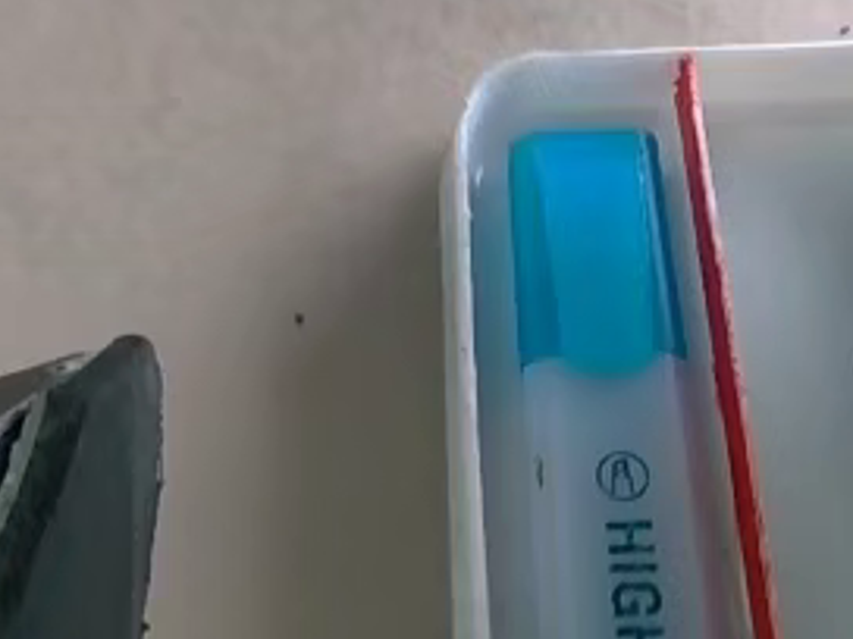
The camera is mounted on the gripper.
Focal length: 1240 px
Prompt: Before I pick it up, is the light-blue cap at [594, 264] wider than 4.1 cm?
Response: no

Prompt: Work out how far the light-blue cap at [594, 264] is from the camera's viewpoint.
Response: 17.1 cm

